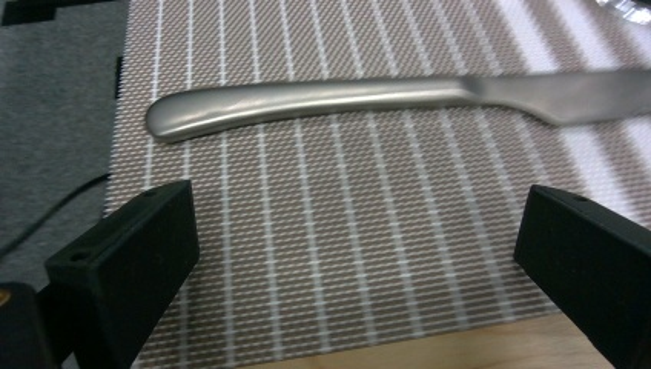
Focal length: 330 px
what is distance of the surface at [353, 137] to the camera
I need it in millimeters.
Around 114 mm.

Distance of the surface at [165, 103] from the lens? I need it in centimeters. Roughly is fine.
Around 11 cm.

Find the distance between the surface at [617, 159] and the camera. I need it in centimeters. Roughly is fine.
Around 11 cm.

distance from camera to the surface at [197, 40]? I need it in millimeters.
Around 131 mm.

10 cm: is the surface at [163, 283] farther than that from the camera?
Nope.

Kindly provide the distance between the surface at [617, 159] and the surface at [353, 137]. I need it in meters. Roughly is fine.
Around 0.09 m.

